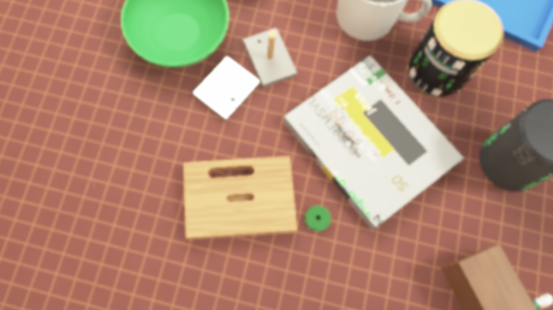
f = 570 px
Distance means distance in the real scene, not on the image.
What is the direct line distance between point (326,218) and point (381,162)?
3.6 inches
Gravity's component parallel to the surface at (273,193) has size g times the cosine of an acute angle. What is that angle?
90°
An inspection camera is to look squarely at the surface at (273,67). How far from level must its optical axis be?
89°
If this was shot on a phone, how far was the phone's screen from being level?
18°
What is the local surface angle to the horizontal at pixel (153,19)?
27°
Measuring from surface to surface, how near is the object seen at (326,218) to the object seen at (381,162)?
1.1 inches
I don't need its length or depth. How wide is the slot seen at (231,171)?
0.5 inches
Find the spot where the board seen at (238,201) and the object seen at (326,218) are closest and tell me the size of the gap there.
0.4 inches
